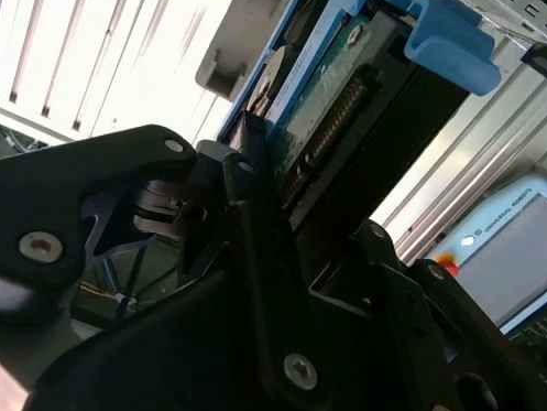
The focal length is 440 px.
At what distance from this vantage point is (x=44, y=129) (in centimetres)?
54.2

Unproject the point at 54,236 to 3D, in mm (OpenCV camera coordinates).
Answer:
(-36, 5, 70)

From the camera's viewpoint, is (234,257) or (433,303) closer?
(234,257)

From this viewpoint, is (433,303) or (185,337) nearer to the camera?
(185,337)

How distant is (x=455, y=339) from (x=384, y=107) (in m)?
0.059

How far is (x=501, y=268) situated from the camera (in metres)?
0.648

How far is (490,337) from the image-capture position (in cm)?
10.5

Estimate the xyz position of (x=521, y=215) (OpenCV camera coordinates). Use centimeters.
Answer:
(33.3, 1.3, 59.5)

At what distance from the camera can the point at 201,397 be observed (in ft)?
0.206

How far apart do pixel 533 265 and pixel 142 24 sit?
0.624 metres

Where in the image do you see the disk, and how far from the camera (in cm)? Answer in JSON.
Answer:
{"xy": [339, 111], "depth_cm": 10.5}

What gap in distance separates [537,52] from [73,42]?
471 millimetres

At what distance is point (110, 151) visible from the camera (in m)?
0.095

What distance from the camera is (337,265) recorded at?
0.398ft

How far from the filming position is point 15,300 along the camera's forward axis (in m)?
0.063

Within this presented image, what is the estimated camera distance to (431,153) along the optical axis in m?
0.580

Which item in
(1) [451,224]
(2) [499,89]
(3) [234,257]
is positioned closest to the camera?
(3) [234,257]
